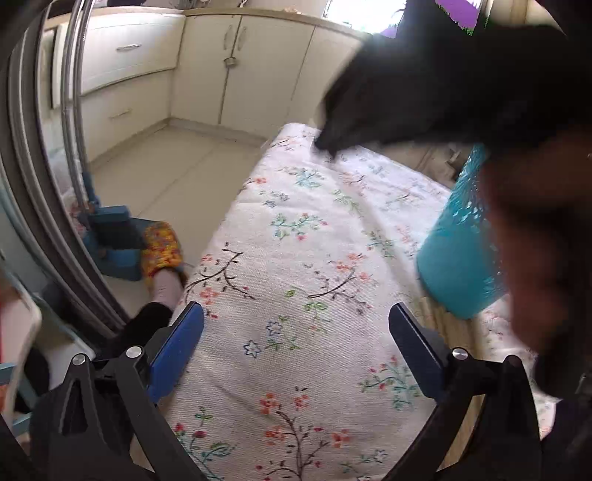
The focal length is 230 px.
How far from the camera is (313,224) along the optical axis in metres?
0.196

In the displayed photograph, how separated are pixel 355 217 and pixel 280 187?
80mm

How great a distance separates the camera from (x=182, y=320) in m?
0.091

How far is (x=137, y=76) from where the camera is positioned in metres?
0.662

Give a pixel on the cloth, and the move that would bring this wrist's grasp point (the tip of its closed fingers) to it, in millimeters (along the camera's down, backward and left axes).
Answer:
(315,241), offset (-34, -52, -16)

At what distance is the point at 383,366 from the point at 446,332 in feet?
0.256

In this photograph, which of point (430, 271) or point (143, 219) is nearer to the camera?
point (430, 271)

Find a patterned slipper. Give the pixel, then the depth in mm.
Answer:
(163,252), 456 mm

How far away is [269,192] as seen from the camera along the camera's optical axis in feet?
0.681

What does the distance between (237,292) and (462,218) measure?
17.2cm

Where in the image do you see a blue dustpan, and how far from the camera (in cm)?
(111, 237), 40.1 cm

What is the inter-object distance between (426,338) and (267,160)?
0.765 feet

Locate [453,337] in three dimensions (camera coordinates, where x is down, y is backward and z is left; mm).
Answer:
(84, -149, -137)

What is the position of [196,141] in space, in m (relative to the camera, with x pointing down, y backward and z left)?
(-0.553, -1.100, 0.554)

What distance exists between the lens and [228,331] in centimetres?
11.2

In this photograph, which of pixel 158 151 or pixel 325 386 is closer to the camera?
pixel 325 386

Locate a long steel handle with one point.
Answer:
(74, 111)

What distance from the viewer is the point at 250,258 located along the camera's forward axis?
0.494ft

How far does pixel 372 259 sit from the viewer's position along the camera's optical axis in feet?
0.619

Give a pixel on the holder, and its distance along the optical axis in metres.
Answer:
(459, 266), 0.149 metres

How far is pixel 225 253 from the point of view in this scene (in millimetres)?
147

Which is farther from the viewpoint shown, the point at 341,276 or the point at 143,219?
the point at 143,219
